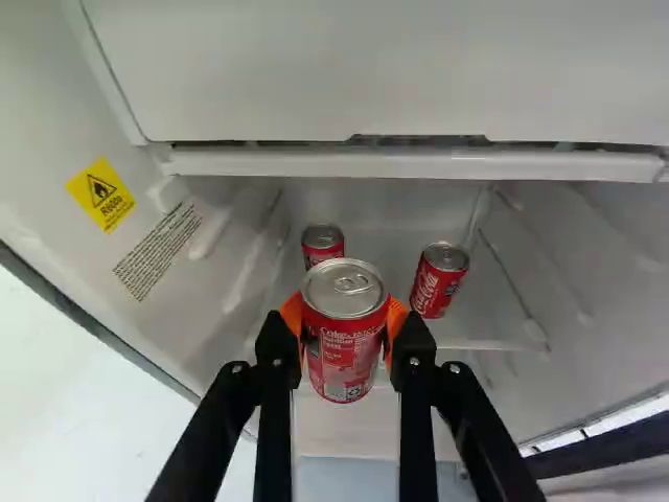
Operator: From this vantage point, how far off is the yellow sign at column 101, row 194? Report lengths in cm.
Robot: Looks like 13.8 cm.
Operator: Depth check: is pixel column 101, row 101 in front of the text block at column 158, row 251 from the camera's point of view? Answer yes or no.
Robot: Yes.
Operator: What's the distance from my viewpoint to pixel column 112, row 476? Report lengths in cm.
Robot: The depth is 51.8 cm.
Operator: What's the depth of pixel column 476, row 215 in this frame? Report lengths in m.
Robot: Its depth is about 0.489 m.
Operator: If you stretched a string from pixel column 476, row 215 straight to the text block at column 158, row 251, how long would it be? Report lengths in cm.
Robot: Roughly 50.8 cm in a straight line.
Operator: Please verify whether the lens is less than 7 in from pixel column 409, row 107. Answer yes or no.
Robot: Yes.
